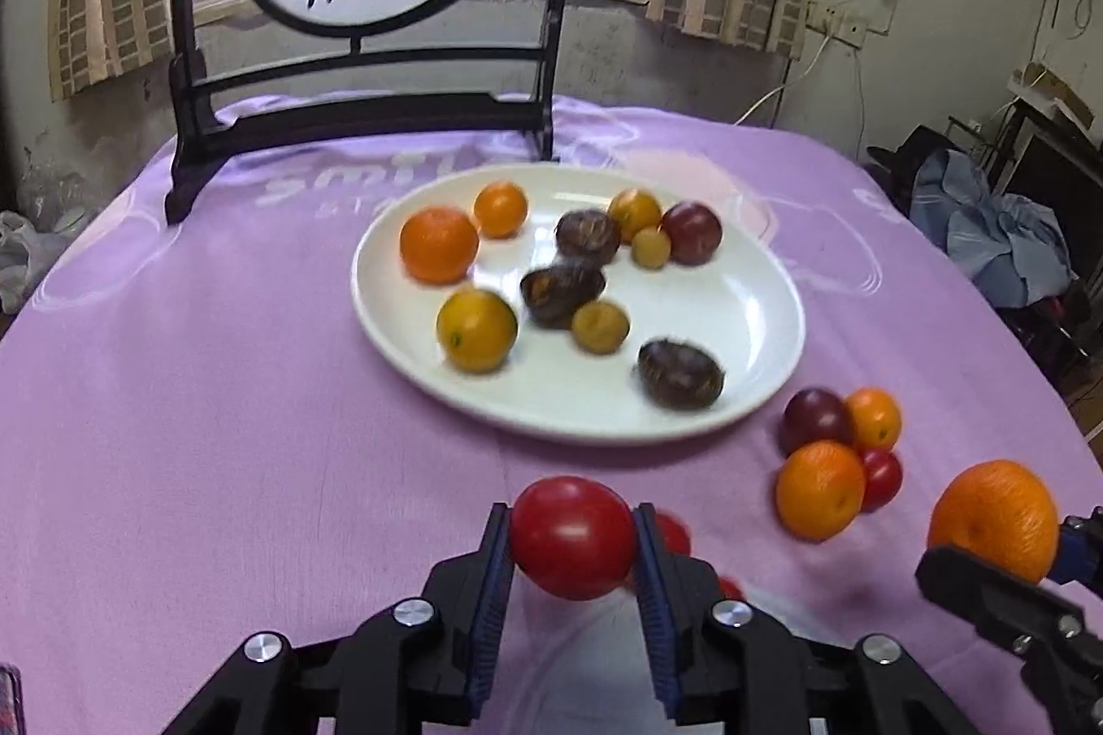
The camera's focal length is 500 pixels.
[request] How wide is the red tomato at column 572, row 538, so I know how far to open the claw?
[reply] 2.8 centimetres wide.
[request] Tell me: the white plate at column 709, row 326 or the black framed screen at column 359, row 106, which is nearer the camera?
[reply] The white plate, by the look of it.
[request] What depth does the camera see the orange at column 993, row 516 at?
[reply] Around 9.4 centimetres.
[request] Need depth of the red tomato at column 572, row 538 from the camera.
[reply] 10.3 centimetres from the camera.
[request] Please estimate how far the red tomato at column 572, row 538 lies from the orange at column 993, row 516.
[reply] About 11.2 centimetres apart.
